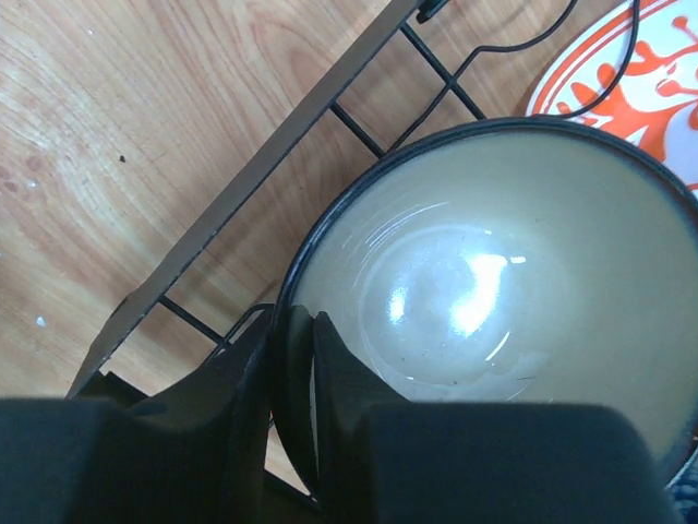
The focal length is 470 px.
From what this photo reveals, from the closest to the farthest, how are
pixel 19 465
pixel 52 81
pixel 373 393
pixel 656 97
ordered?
pixel 19 465 → pixel 373 393 → pixel 52 81 → pixel 656 97

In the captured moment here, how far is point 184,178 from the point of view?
17.4cm

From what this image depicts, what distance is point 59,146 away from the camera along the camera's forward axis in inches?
6.20

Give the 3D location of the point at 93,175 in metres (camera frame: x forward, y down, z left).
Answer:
(0.163, -0.032, 0.093)

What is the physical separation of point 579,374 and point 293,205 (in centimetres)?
12.0

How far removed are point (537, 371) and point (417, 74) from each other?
0.125 meters

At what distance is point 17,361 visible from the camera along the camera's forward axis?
16.7cm

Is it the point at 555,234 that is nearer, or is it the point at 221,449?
the point at 221,449

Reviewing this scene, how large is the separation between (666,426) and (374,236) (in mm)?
102

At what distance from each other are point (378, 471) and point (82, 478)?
21 millimetres

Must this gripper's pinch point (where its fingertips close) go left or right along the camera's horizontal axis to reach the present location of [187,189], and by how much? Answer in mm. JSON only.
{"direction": "left", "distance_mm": 44}

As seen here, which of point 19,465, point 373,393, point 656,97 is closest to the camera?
point 19,465

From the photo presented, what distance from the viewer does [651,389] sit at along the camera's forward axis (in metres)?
0.149

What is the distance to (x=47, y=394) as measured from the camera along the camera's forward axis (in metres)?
0.173

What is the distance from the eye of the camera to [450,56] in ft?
0.646

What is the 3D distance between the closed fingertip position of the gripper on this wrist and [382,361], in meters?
0.045

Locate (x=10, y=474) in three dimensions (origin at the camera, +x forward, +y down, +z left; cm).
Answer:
(2.9, 1.4, 2.3)

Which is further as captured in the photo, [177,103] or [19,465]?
[177,103]

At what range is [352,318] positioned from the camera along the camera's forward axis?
16.6cm

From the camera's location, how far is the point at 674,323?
0.474 ft

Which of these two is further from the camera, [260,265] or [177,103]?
[260,265]

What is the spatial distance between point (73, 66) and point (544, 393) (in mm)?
202

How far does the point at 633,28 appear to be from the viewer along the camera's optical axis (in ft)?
0.639

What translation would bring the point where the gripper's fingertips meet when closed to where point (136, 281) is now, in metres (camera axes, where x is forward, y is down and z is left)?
(0.027, -0.011, 0.065)

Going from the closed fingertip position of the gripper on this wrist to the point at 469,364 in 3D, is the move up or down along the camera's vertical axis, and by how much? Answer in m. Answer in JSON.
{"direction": "down", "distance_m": 0.020}

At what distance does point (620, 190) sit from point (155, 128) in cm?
15.2

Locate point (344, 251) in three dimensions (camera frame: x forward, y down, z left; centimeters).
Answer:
(14.1, -0.3, 0.2)
